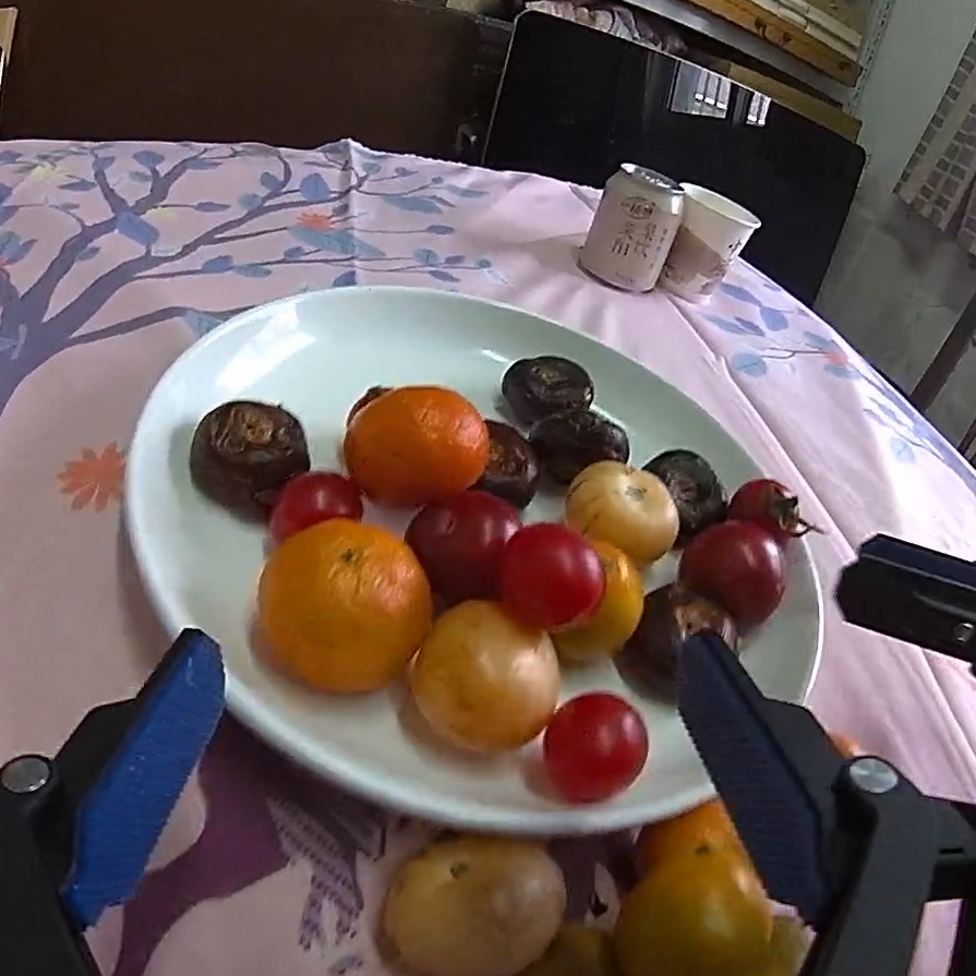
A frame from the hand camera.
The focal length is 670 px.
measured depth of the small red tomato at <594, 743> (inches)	5.9
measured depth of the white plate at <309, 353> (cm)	28.3
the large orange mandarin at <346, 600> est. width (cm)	4.5
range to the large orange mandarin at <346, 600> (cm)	16.4
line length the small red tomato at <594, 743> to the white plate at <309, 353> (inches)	7.9
